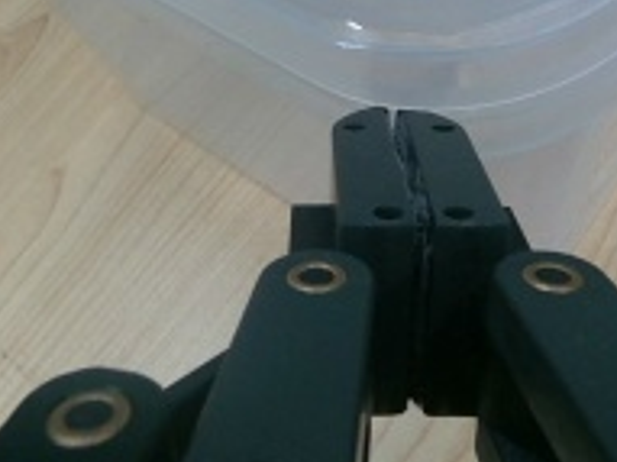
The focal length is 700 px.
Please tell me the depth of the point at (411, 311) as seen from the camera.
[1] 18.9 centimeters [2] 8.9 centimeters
[2] 8.9 centimeters
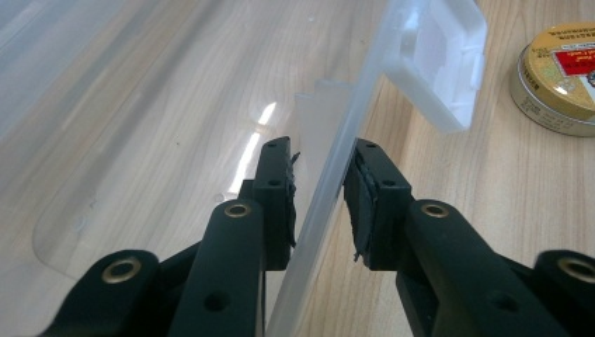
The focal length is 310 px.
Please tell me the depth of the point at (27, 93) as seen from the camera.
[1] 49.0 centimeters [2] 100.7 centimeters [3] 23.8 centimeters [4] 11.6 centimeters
[3] 23.8 centimeters
